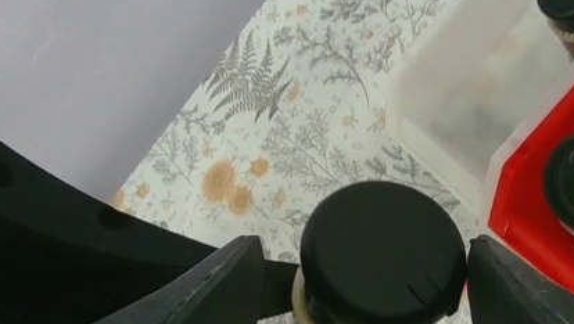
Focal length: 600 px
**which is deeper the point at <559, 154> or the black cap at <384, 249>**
the point at <559, 154>

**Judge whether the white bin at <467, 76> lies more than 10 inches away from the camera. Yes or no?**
yes

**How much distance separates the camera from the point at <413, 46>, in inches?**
17.4 inches

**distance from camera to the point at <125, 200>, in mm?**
731 millimeters

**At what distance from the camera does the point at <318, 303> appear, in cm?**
14.0 centimeters

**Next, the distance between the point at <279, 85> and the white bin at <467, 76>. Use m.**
0.210 meters

